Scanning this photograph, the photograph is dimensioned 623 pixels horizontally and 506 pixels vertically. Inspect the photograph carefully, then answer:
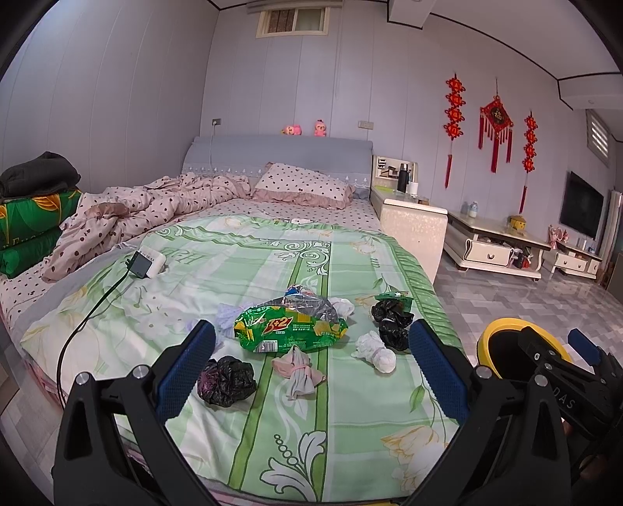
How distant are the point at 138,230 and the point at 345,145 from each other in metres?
1.94

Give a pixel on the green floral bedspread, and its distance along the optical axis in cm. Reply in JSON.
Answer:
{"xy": [273, 436], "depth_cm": 21.3}

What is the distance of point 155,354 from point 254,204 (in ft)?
4.83

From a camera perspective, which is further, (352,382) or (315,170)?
(315,170)

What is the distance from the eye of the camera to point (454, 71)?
69.75 inches

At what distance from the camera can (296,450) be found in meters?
0.20

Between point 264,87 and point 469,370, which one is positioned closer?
point 469,370

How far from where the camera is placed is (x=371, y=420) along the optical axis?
0.24 m

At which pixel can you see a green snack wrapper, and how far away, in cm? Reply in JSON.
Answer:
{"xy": [290, 329], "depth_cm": 36.3}

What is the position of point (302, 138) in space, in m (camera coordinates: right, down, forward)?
(-0.099, -1.148, 2.219)

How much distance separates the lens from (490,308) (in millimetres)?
1374

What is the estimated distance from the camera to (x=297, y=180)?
1.88m

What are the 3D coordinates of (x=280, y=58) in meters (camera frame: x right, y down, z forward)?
(-0.356, -2.188, 2.015)

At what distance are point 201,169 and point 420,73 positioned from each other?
2614mm

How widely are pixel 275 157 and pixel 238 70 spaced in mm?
1328

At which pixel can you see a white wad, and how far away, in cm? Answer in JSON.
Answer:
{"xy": [376, 352], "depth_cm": 33.1}

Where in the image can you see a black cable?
[102,297]

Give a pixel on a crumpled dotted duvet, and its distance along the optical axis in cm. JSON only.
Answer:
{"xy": [152, 206], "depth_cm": 115.2}

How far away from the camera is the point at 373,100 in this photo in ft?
6.88

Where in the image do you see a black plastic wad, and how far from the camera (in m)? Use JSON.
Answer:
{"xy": [226, 382], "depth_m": 0.243}

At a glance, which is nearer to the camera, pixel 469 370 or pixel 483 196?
pixel 469 370

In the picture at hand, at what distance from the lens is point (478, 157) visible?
2112mm

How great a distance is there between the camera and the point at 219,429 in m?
0.21
